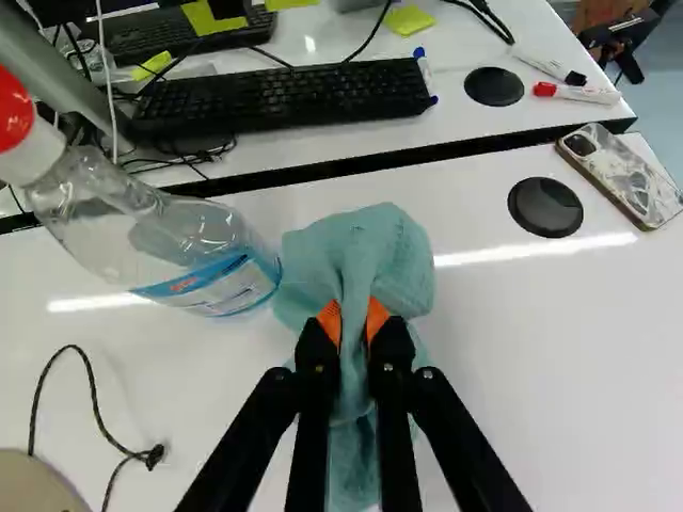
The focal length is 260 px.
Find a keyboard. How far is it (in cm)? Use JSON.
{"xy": [370, 90], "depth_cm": 37.2}
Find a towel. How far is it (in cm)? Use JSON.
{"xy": [352, 256], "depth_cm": 14.4}
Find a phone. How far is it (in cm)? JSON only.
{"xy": [601, 154], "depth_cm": 33.5}
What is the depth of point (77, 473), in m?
0.247
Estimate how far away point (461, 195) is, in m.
0.337
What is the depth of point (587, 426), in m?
0.237
